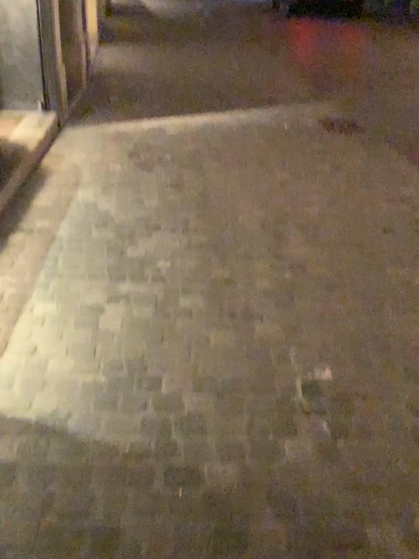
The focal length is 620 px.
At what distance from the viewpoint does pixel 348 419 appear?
2051 mm

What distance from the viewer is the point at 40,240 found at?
10.3 feet

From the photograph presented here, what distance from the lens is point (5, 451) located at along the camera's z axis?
1.79 metres

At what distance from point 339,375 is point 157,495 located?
0.87 metres

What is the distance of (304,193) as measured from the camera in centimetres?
406

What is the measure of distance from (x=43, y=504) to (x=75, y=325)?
91cm

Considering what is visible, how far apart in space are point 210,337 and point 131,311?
1.20ft

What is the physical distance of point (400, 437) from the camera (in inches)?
78.2

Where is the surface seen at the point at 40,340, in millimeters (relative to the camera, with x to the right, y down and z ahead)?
(-633, 228, 2311)

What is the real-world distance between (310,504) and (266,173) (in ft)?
9.88

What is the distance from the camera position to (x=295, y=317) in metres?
2.62

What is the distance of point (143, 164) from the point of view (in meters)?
4.37

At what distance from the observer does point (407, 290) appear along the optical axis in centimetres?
292

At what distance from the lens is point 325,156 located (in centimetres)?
487

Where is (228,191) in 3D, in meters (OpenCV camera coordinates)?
(0.12, -0.57, 4.00)

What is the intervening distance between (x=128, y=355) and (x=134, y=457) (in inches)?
20.8

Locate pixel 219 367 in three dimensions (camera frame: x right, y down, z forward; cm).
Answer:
(4, 32, 226)

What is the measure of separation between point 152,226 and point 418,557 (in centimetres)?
226
